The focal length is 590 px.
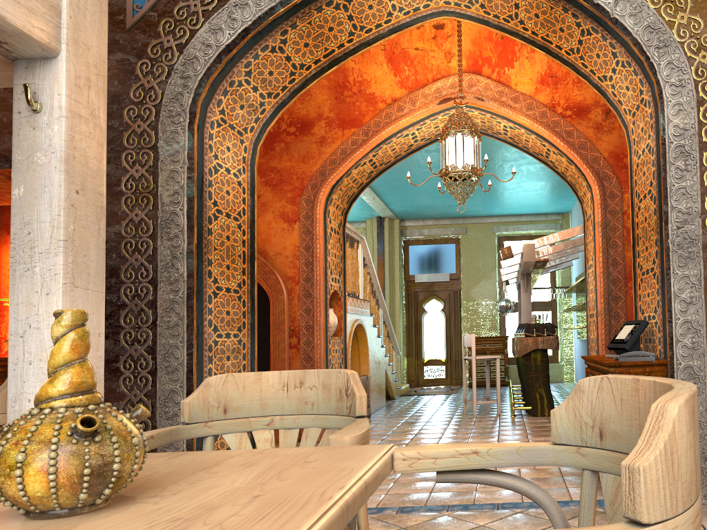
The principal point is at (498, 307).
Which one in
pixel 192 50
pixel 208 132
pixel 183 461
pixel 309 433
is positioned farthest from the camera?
pixel 208 132

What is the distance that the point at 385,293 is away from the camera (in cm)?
1493

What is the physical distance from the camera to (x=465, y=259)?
50.9 ft

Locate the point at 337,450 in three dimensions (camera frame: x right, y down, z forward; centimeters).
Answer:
(-38, 35, 143)

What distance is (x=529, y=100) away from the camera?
7722mm

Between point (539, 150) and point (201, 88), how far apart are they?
485 cm

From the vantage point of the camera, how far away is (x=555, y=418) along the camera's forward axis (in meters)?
1.38

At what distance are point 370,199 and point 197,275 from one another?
28.5 ft

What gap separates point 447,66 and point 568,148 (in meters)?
1.90

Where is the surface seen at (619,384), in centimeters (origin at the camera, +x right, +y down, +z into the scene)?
(27, 17, 127)

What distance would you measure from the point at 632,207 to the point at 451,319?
10.5m

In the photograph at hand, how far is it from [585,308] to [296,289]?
642 cm

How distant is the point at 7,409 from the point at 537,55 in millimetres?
6765

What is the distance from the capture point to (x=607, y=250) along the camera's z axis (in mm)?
7624

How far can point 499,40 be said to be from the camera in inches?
291

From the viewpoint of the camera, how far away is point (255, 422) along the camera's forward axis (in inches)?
84.9

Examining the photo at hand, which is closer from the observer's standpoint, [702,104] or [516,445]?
[516,445]

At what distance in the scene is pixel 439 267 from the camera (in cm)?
1567

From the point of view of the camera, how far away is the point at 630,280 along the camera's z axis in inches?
300

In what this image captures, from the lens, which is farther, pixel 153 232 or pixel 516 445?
pixel 153 232

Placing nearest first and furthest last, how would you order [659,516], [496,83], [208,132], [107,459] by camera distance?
[659,516] < [107,459] < [208,132] < [496,83]

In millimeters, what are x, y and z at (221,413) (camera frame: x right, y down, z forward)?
(-973, 381, 2103)

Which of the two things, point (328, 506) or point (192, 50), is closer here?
point (328, 506)
